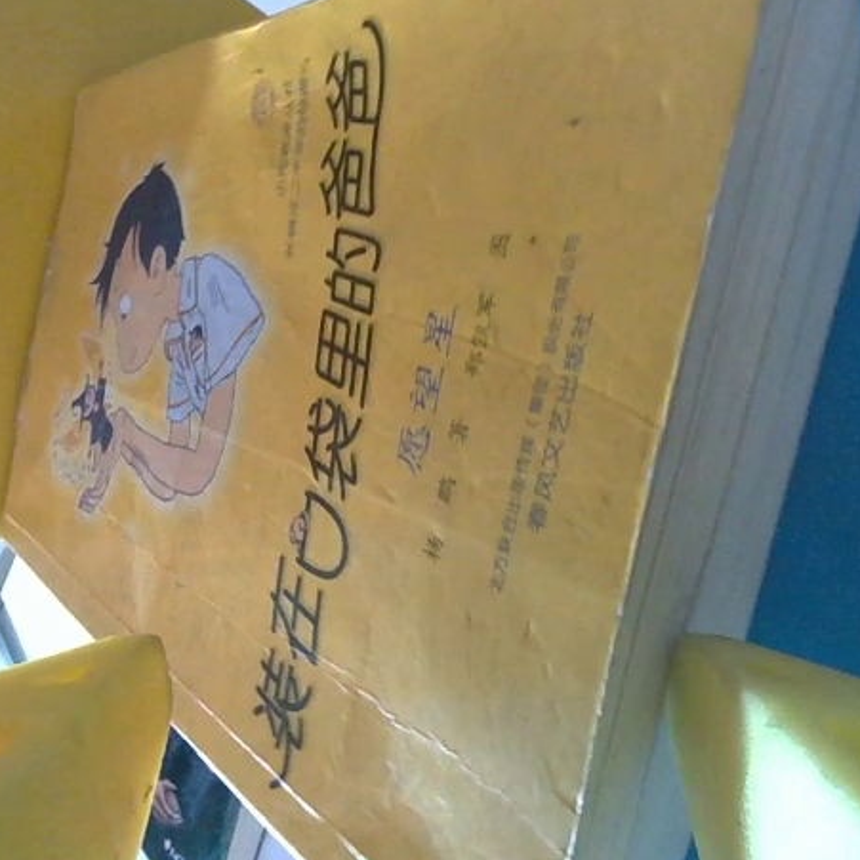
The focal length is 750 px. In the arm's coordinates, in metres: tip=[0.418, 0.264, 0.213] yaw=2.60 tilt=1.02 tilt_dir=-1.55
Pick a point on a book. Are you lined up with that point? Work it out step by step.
Book: at (445, 271)
Where the gripper would land if lowered straight down: (452, 672)
Offset right in the picture ≈ 0.006 m
Offset up in the picture ≈ 0.055 m
Picture right, in the arm's axes = (cos(yaw), sin(yaw)) = (cos(2.60), sin(2.60)) = (-0.857, 0.516)
Picture up, in the arm's axes = (-sin(yaw), cos(yaw)) = (-0.516, -0.857)
Move = offset right × picture right + offset up × picture up = 0.006 × (-0.857, 0.516) + 0.055 × (-0.516, -0.857) = (-0.034, -0.044) m
Goal = tip + move = (0.418, 0.264) + (-0.034, -0.044) = (0.384, 0.220) m
Length of the move = √((-0.034)² + (-0.044)²) = 0.056 m
Lined up (within 0.02 m)? 0.056 ≥ 0.02, so no
